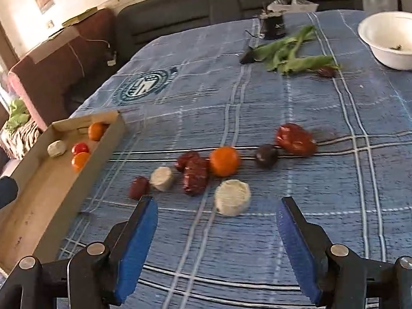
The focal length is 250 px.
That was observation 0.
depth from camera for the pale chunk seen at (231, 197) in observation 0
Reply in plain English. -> The camera is 21.5 centimeters from the pale chunk seen at (231, 197) in observation 0.
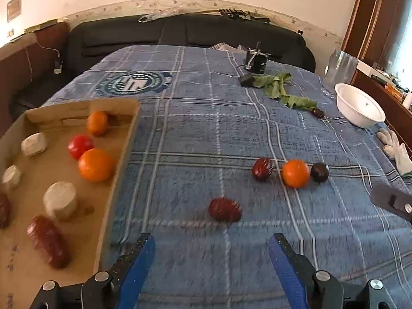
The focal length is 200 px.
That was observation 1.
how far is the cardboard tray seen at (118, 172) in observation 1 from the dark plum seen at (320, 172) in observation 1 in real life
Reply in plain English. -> It comes to 21.9 centimeters.
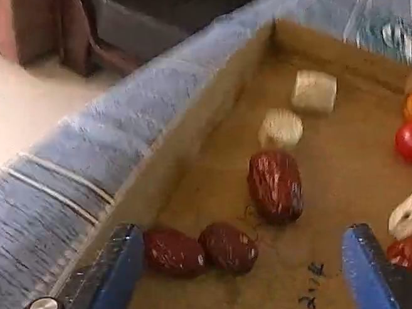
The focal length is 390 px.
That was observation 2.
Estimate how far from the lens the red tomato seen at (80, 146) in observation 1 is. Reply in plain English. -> It's about 17.5 centimeters away.
